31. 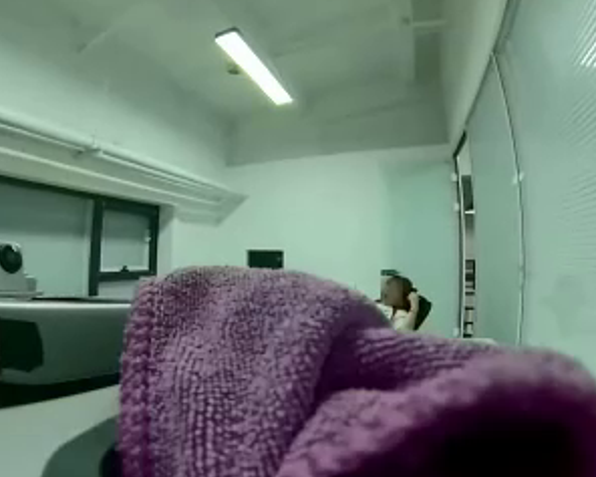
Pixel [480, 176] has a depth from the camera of 234 cm.
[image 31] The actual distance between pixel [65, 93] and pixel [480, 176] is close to 370 cm.
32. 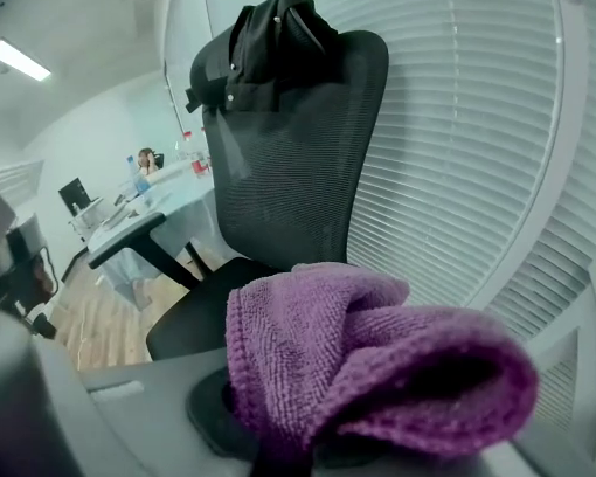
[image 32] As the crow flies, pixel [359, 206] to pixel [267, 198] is 24 cm.
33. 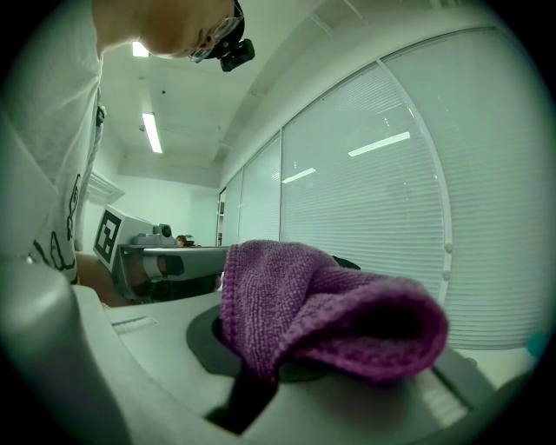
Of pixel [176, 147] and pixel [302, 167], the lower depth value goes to pixel [302, 167].
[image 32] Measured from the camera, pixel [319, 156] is 32 cm away.
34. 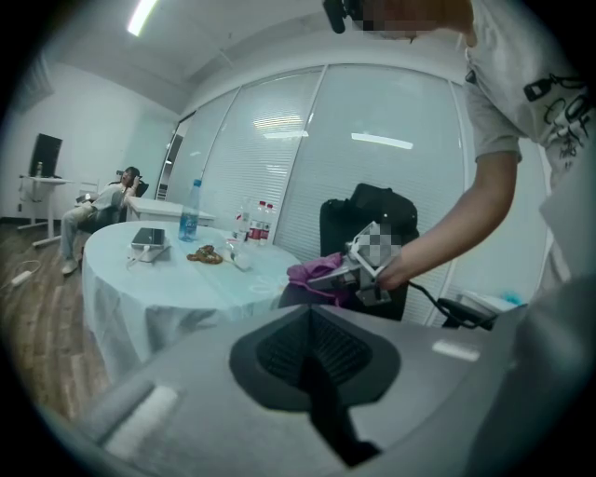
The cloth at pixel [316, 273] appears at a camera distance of 31 cm.
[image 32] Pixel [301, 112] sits 31 cm from the camera.
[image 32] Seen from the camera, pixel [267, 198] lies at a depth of 43 cm.
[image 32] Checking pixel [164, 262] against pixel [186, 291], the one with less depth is pixel [164, 262].
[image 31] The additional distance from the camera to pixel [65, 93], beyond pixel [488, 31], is 63 cm.
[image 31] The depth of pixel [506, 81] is 146 cm.
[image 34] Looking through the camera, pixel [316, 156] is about 87 cm away.
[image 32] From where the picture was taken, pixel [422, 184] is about 29 cm away.
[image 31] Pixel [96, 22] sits 214 cm from the camera.
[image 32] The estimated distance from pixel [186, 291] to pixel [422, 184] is 153 cm.
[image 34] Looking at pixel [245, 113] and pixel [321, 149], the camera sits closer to pixel [321, 149].
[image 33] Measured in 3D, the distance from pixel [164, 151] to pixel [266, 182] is 380 cm.
